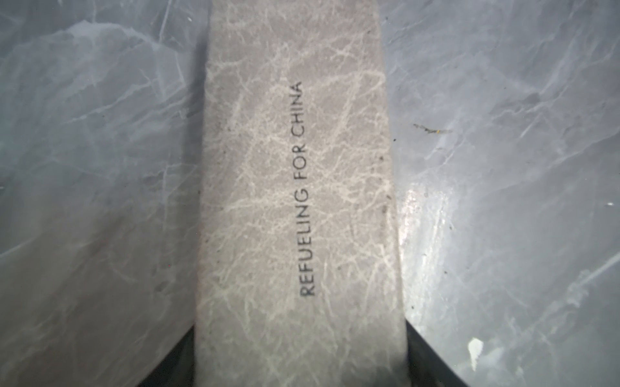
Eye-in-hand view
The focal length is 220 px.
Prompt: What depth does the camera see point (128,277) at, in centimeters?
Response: About 10.7 centimeters

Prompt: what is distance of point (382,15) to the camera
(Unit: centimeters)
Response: About 12.7 centimeters

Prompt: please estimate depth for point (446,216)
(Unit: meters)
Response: About 0.115 meters

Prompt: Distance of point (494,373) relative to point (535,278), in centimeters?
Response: About 4.9 centimeters

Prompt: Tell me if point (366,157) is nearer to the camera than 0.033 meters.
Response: No

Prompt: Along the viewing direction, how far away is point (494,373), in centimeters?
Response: About 10.6 centimeters

